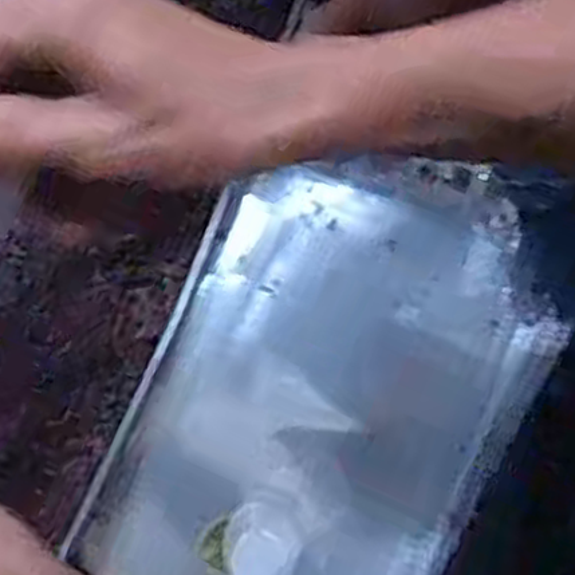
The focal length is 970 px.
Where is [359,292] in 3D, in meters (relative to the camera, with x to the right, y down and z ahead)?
(0.038, 0.002, 0.525)

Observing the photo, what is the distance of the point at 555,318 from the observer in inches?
20.58

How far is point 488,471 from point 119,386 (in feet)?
0.638

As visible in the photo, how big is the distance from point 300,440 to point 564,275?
0.529 feet

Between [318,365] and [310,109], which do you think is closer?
[310,109]

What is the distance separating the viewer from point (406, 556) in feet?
1.683

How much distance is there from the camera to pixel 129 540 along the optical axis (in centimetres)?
51.0

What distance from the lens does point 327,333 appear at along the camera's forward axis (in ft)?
1.725

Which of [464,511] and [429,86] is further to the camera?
[464,511]

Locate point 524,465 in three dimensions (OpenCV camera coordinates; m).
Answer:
(0.117, 0.087, 0.516)

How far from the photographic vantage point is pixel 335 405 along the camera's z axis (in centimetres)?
52.5

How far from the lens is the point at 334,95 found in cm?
30.2

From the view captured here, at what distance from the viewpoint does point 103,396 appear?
0.527 meters

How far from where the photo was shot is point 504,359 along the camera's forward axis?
52.3 cm

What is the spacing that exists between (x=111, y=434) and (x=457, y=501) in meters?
0.180

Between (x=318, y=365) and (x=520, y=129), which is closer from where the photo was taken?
(x=520, y=129)

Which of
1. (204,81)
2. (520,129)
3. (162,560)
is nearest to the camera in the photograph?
(204,81)

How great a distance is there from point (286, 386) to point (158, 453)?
7.5cm

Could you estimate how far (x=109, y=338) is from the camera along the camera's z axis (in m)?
0.530

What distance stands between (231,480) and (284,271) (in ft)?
0.366

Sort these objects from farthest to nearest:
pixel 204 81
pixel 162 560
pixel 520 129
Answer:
pixel 162 560 > pixel 520 129 > pixel 204 81

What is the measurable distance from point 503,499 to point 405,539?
0.173 feet

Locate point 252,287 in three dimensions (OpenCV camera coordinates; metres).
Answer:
(-0.019, -0.001, 0.524)
